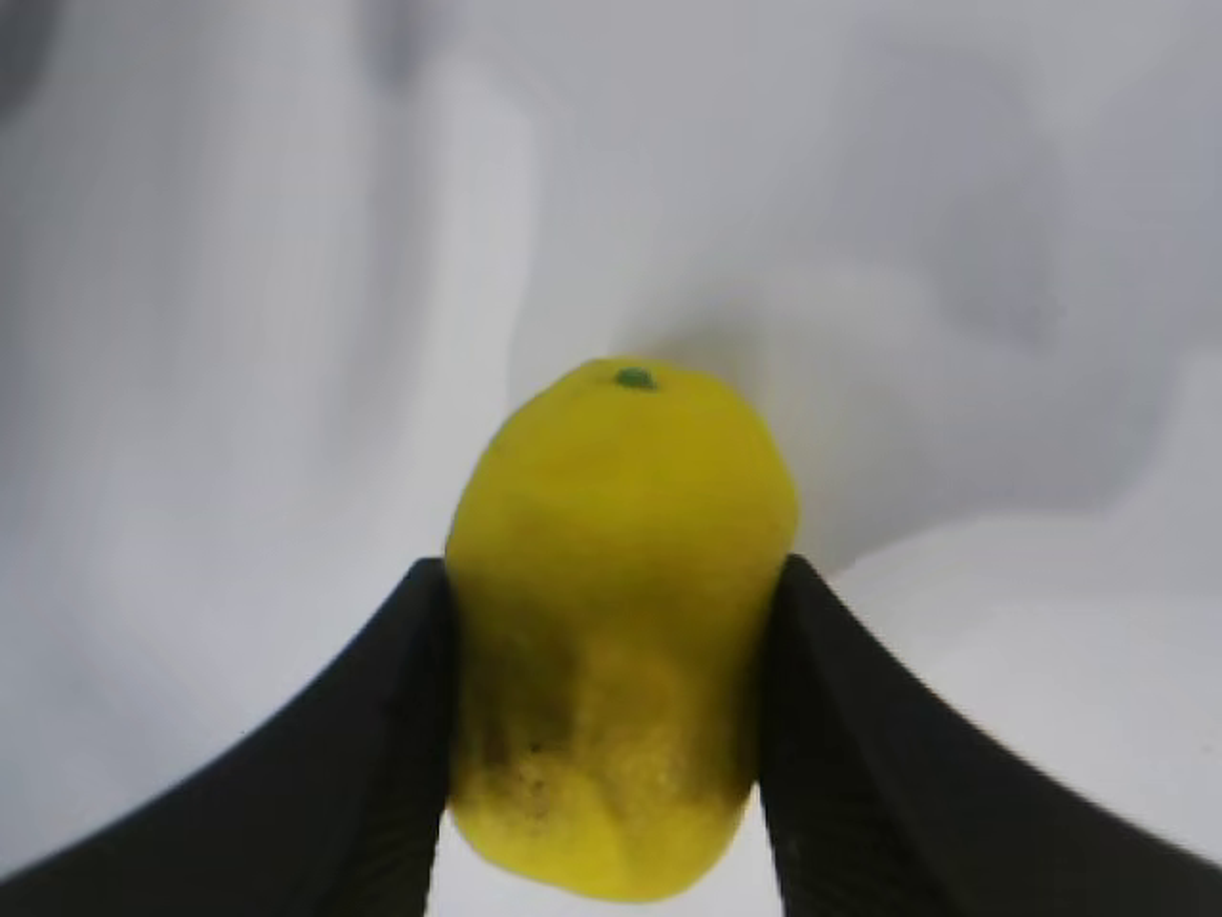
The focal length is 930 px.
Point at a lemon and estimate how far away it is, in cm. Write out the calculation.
Location: (625, 520)
Edge pixels: (454, 601), (756, 650)
Apparent span = sqrt((756 - 454)^2 + (650 - 601)^2) = 306 px
Real span: about 3.4 cm
Depth = focal length * real span / apparent span = 930 * 3.4 / 306 = 10.3 cm
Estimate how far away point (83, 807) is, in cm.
20.7
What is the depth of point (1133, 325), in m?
0.115
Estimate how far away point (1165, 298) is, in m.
0.113
